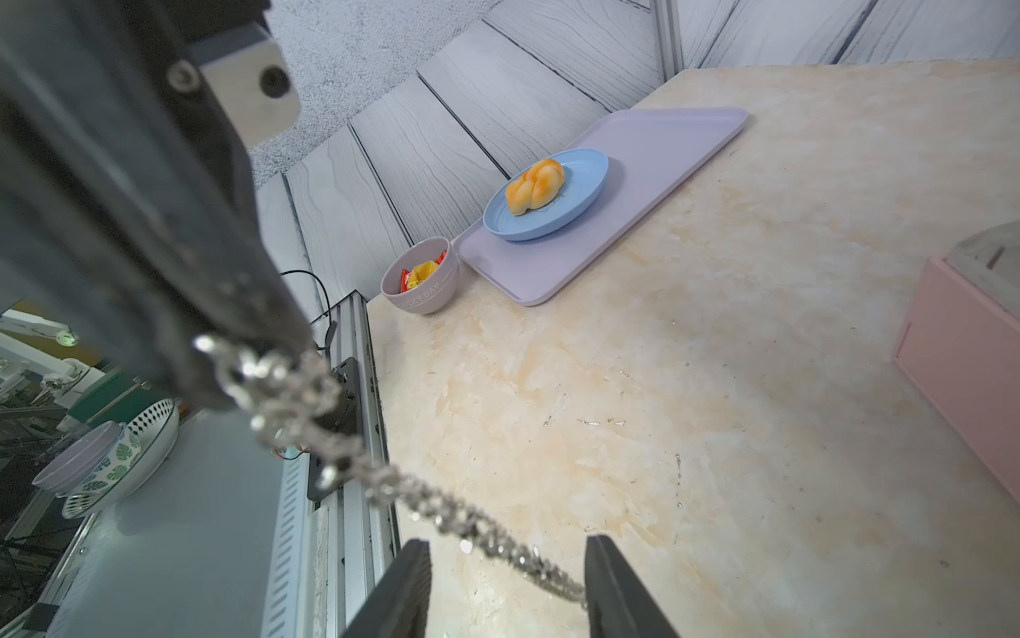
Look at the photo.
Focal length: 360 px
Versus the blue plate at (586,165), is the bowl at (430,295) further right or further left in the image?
left
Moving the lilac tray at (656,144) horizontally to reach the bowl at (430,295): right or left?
left
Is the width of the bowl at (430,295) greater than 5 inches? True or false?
false
